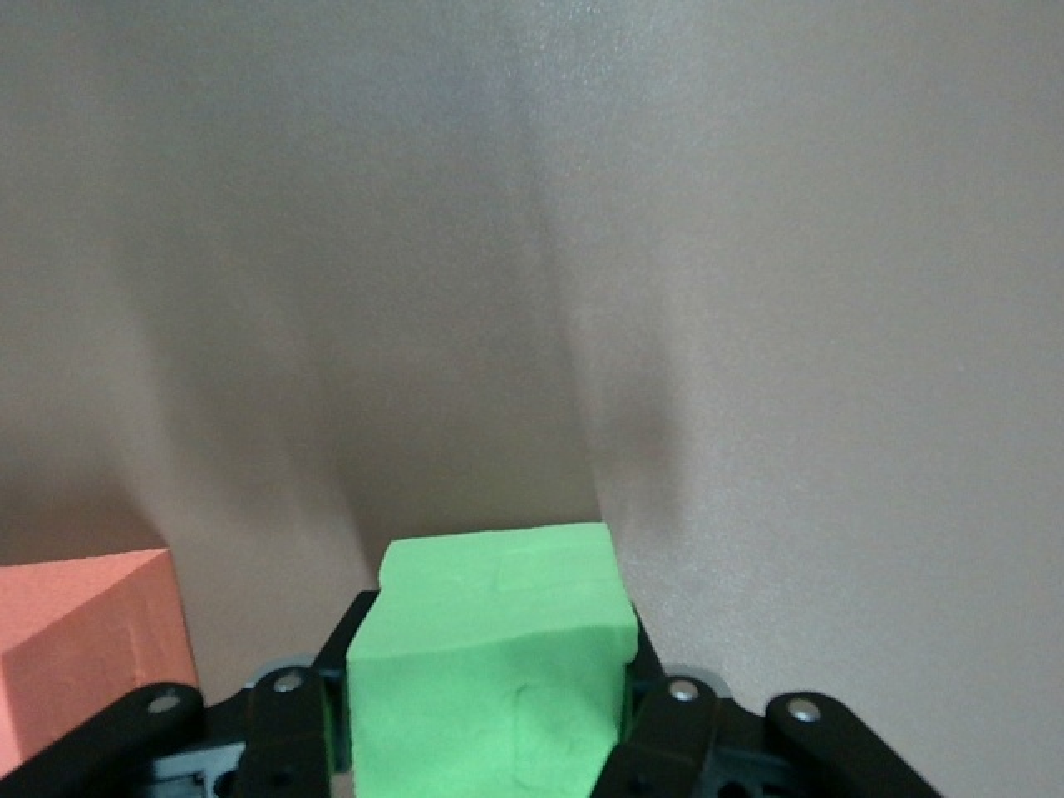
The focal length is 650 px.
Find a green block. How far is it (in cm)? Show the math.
Pixel: (496, 640)
Edge pixels: (348, 660), (629, 660)
Size in the image = 629 - 348 = 281 px
Actual size: about 5.4 cm
Depth = focal length * actual size / size in the image = 650 * 5.4 / 281 = 12.5 cm
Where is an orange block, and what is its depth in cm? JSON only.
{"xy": [90, 624], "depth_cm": 15.5}
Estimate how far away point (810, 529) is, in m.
0.179
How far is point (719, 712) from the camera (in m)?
0.111
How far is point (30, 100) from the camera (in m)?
0.172
